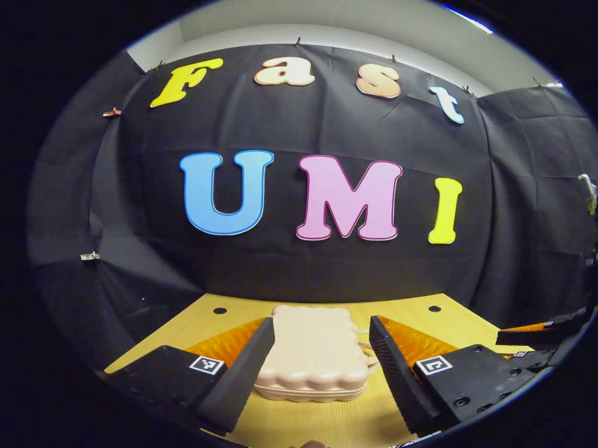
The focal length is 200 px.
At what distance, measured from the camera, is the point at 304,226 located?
2.122 feet

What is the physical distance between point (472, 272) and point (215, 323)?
3.894 ft

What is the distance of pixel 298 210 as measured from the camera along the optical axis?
0.645 meters

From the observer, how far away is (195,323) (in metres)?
0.575

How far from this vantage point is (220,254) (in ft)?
2.306

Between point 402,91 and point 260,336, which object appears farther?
point 402,91

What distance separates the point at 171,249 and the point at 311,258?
570 millimetres

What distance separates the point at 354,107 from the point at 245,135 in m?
0.429

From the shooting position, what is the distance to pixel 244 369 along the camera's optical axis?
7.6cm

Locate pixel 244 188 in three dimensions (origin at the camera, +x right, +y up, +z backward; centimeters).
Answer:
(-17.8, 12.8, -62.1)

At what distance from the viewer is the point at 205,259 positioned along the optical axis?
0.712 meters

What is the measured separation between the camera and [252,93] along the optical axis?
61.5 centimetres

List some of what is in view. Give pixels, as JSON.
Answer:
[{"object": "pale pink suitcase", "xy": [314, 351]}]

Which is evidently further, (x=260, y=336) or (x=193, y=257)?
(x=193, y=257)

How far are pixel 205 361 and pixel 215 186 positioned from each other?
0.634m

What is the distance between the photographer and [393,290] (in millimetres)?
703

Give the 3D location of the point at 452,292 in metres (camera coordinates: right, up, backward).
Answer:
(0.736, -0.385, -0.703)

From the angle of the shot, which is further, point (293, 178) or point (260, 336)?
point (293, 178)
